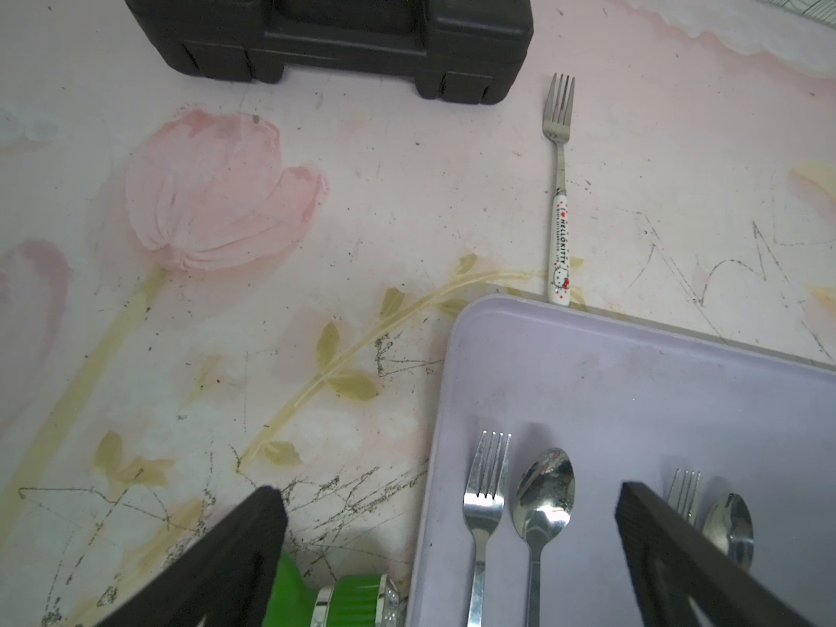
Along the gripper's pointing direction, would the tray at pixel (x=650, y=401) lie beyond a 6 centimetres advance?
=> yep
Along the hand's own axes, what displacement gets it to the fork at pixel (x=563, y=83)?
=> right 9.5 centimetres, up 11.1 centimetres, forward 28.5 centimetres
Please say distance from gripper finger tip until the black case at pixel (x=459, y=46).
=> 24.0 centimetres
What lateral correction lines the TCP up with the tray at pixel (x=650, y=401)?
=> right 13.7 centimetres
